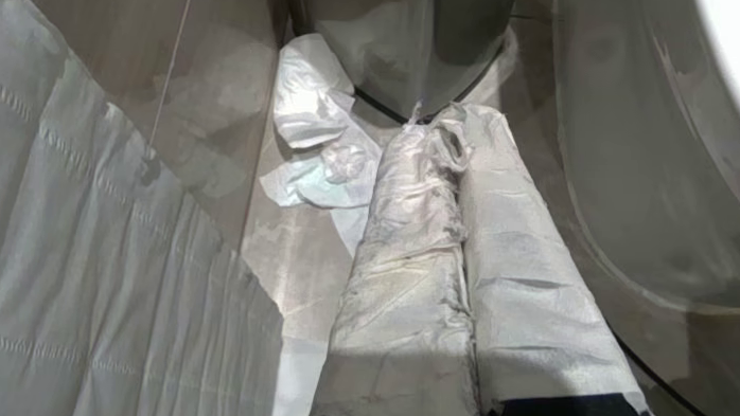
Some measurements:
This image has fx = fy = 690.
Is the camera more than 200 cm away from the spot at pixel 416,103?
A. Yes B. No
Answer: B
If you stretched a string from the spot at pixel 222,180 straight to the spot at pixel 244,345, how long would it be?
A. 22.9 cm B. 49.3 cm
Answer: A
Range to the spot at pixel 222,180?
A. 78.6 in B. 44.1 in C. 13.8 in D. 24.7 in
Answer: D
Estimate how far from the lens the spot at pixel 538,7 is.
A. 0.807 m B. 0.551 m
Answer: A
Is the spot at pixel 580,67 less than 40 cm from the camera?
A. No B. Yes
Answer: A
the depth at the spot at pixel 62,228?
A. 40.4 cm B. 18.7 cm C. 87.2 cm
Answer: B
